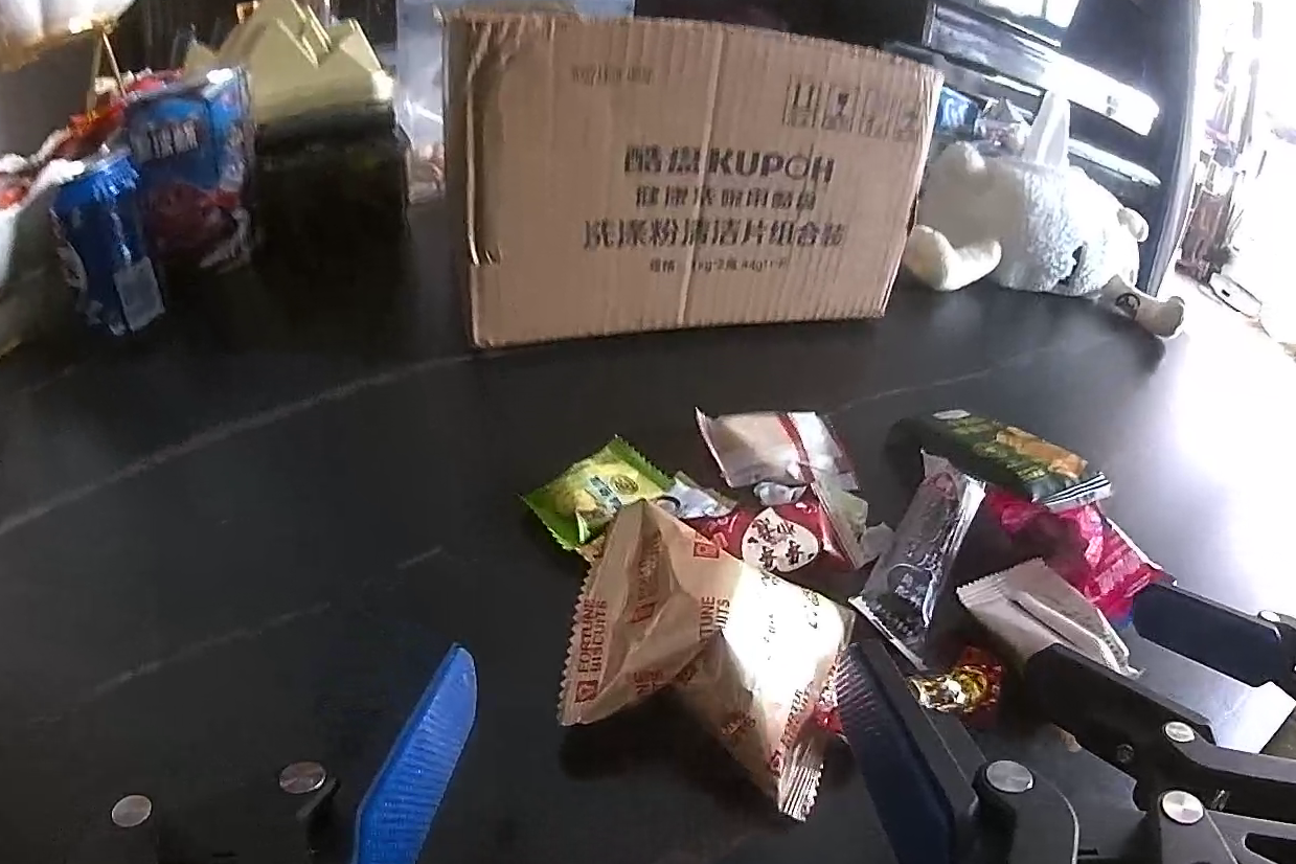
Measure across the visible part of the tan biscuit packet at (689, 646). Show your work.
True size: about 6.9 cm
Edge pixels: (579, 602), (818, 698)
Size in pixels = sqrt((818 - 579)^2 + (698 - 602)^2) = 258 px
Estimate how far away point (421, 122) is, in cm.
46.3
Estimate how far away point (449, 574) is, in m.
0.198
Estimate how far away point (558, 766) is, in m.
0.157
